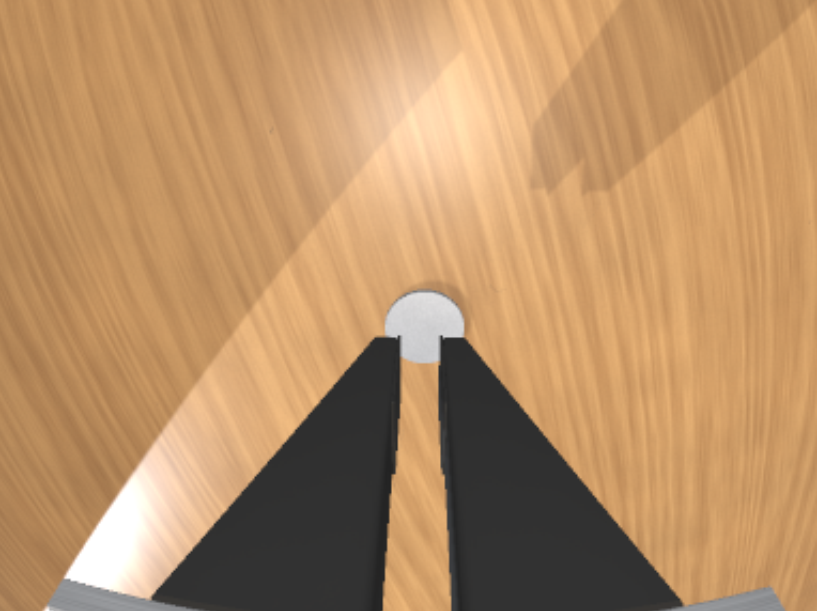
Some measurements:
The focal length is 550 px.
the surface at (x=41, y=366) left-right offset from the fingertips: Left 14.2 cm.
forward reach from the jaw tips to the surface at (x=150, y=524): 3.2 cm.
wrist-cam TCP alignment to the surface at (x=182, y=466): Left 8.8 cm, down 6.3 cm.
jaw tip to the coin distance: 2.9 cm.
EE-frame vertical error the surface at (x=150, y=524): Down 9.9 cm.
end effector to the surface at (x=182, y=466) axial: 3.2 cm.
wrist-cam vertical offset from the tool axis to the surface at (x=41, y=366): Down 2.4 cm.
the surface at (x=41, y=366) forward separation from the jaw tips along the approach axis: 3.1 cm.
